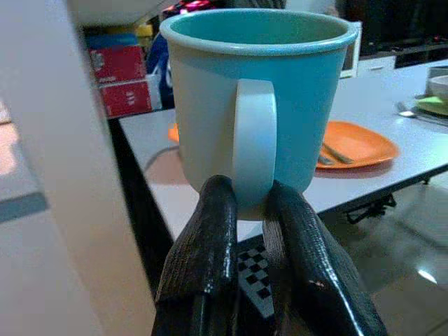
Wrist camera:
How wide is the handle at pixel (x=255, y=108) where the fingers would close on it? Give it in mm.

13

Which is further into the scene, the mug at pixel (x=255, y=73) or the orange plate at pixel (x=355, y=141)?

orange plate

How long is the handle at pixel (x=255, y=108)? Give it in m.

0.042

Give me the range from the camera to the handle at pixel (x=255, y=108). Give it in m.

0.086

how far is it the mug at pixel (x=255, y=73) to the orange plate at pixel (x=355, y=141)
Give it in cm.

49.4

